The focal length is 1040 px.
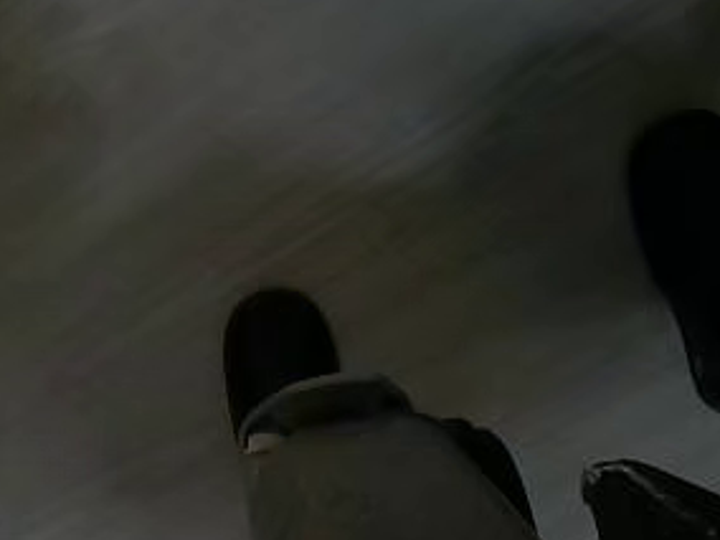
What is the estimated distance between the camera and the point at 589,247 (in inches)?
25.51

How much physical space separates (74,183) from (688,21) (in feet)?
1.213

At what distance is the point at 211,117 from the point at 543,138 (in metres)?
0.196

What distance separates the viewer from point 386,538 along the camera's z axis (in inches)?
8.07

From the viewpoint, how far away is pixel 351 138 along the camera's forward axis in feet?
2.054

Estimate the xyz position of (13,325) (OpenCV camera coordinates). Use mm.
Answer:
(-212, 33, 613)

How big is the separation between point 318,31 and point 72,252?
19.5cm

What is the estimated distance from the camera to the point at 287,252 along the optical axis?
0.626 metres

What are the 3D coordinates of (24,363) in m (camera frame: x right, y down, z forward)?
(-0.207, 0.056, 0.613)

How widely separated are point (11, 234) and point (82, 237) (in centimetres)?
4.4

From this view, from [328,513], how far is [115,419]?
427 millimetres

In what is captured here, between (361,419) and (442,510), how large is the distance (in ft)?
0.296

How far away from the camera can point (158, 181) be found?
61.6 centimetres

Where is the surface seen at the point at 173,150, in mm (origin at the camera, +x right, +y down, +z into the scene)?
(-111, -71, 616)

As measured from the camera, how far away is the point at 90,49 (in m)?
0.607

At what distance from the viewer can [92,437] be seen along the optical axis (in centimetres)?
62.1

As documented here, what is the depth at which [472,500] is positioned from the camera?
227 mm

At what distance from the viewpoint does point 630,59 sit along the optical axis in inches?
25.30
